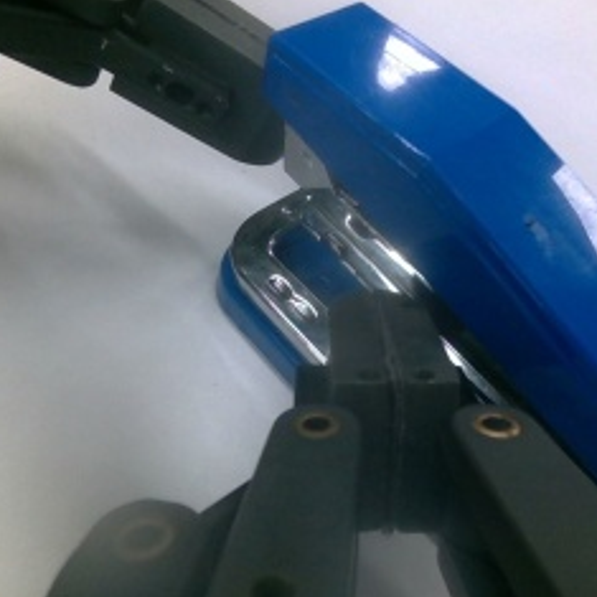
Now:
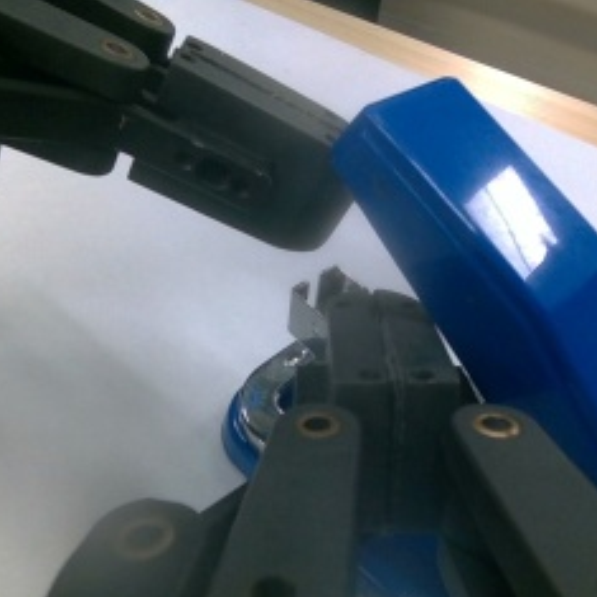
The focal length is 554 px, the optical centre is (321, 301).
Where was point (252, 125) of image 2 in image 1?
moved
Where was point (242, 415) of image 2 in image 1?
[235, 263]
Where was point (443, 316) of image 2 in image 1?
moved
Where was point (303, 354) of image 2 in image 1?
[305, 201]
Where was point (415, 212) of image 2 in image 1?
moved
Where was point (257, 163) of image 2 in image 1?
moved
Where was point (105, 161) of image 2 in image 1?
moved
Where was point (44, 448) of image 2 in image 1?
[37, 290]
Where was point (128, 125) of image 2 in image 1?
moved
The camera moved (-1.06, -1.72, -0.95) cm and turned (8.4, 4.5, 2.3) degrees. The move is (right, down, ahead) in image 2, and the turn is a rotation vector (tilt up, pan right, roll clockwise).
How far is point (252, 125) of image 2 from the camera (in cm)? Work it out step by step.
Match in image 1: it moved, so can't triangulate
Depth by eye ≈ 9.1 cm
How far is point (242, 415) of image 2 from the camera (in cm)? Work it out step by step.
Match in image 1: (235, 263)
Lens distortion: small
Without the rotation = (235, 263) rotated by (-8.4, -4.5, -2.3) degrees = (190, 349)
Shift in y = 349 - 415 = -66 px
Pixels from centre = 349 - 301 = 48 px
Depth = (focal length · move down - pixels from centre · move ahead) / shift = (554 · (-1.72) - 48 · (-0.95)) / (-66) = (-952.88 - (-45.6)) / (-66) = -907.28 / (-66) = 13.7 cm
